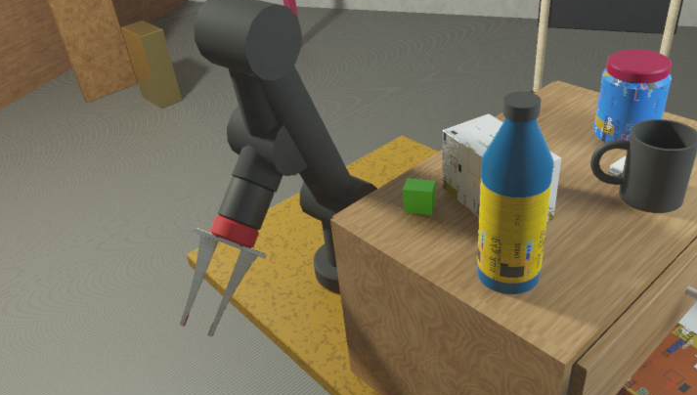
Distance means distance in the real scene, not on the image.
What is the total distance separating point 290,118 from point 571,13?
155.8 centimetres

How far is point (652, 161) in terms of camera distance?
2.152 ft

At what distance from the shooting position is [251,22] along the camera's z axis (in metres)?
0.67

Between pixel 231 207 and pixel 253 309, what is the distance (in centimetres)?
25.3

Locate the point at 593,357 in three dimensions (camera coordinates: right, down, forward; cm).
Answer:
(21.9, 14.3, 55.5)

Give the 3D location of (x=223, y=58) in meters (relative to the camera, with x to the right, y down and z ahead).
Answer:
(-0.144, -0.160, 0.715)

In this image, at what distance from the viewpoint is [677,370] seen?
796 mm

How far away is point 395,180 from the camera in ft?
2.58

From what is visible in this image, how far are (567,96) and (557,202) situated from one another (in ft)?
0.90

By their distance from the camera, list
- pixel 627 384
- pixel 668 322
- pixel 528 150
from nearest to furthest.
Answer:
pixel 528 150 < pixel 668 322 < pixel 627 384

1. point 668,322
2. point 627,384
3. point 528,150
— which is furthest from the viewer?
point 627,384

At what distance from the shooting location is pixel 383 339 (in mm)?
766

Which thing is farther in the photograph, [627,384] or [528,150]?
[627,384]

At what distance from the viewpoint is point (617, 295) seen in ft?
1.94

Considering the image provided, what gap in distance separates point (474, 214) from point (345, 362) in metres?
0.33

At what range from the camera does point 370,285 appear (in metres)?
0.73

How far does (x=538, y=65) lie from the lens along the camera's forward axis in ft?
7.09

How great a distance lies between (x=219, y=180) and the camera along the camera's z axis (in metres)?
2.79

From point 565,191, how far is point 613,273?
5.68 inches

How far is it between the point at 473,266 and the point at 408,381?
0.682 ft

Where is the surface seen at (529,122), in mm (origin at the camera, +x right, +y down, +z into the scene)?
(150, -62, 518)
